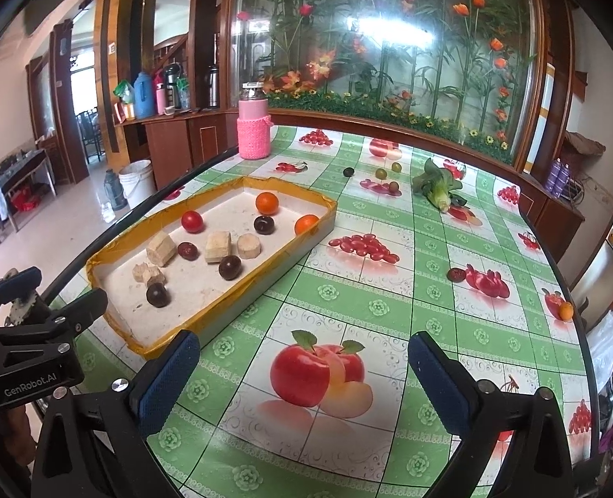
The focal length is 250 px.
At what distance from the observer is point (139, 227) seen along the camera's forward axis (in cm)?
27.6

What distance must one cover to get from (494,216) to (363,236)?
0.383m

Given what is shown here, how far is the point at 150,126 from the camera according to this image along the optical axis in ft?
4.274

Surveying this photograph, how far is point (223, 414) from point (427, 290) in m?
0.258

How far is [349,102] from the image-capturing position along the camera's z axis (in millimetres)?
1204

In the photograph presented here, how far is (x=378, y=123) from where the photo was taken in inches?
44.87

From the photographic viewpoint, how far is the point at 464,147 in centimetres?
108.8

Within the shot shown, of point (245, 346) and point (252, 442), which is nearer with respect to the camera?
point (252, 442)

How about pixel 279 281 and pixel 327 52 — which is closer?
pixel 279 281

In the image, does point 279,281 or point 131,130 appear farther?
point 131,130

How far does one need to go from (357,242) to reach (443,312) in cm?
14.8

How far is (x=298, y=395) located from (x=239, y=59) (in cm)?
165.3

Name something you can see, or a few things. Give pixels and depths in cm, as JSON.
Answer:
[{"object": "green leafy vegetable", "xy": [440, 189], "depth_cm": 43.1}]

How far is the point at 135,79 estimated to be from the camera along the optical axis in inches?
47.86

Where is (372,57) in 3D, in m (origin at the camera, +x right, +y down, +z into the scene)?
(0.351, -1.014, 1.002)

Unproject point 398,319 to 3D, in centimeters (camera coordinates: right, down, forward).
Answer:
(9.7, 7.3, 24.4)

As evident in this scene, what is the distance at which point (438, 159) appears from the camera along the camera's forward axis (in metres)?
0.568

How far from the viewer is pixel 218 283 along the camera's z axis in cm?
26.2
